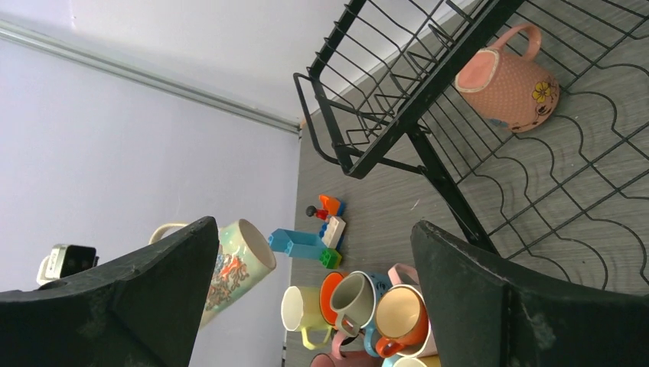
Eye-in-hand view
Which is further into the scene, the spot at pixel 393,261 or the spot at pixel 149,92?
The spot at pixel 149,92

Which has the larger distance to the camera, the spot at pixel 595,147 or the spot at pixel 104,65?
The spot at pixel 104,65

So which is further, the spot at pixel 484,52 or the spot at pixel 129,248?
The spot at pixel 129,248

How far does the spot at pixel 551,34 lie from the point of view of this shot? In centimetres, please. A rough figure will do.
42 centimeters

